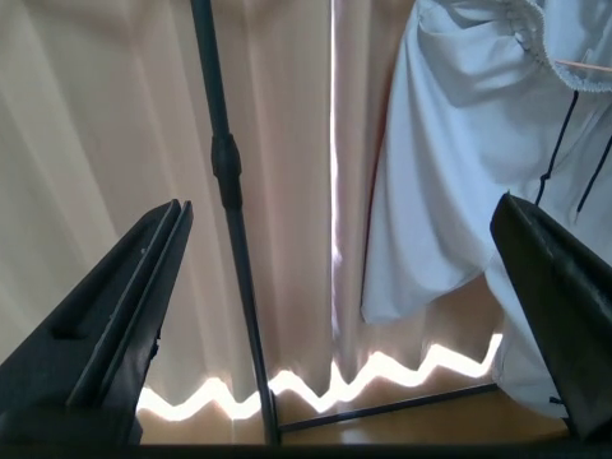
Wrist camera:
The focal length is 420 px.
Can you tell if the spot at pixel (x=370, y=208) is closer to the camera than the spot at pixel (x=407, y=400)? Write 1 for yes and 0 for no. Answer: 1
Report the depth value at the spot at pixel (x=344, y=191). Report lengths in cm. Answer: 73.9 cm
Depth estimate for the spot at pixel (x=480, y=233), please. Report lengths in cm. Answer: 63.9 cm
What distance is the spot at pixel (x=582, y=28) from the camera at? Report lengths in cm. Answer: 48.8 cm
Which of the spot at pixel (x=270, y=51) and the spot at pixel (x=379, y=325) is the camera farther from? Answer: the spot at pixel (x=379, y=325)
